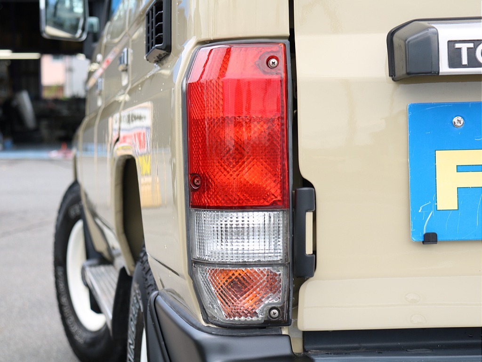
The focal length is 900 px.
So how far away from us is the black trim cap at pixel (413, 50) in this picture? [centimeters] 115
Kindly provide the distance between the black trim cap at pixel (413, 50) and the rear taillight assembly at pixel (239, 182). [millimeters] 283
